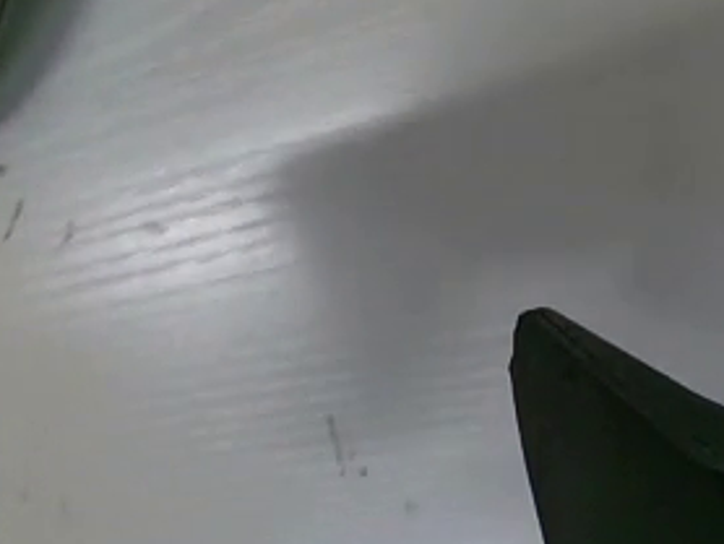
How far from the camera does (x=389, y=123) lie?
18.4cm

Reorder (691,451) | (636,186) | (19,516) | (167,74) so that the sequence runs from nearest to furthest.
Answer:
(691,451), (636,186), (167,74), (19,516)

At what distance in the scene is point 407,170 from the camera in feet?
0.61

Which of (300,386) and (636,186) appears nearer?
(636,186)

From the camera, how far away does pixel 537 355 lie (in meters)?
0.14

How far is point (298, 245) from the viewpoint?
0.20 metres

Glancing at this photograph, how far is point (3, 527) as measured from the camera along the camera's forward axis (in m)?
0.23

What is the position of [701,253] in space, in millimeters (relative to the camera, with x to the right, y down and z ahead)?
(55, -3, 172)

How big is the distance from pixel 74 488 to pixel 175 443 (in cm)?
3.0

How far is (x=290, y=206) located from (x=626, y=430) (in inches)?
3.87

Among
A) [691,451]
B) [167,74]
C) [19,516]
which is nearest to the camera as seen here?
[691,451]

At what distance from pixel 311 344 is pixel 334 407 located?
0.01 m

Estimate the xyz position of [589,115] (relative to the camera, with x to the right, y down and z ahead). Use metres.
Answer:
(0.037, -0.026, 0.173)

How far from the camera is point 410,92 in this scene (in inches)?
7.13

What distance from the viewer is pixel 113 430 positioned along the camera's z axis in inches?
8.58

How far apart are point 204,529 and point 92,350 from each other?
1.75 inches

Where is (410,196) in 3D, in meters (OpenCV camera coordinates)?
(0.008, -0.014, 0.185)

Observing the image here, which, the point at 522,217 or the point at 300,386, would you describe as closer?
the point at 522,217

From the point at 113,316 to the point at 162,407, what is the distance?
0.02m

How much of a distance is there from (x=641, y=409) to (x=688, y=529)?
15mm

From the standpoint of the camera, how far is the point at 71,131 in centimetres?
20.5

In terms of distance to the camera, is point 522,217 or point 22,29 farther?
point 22,29

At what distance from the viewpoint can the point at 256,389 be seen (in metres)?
0.20
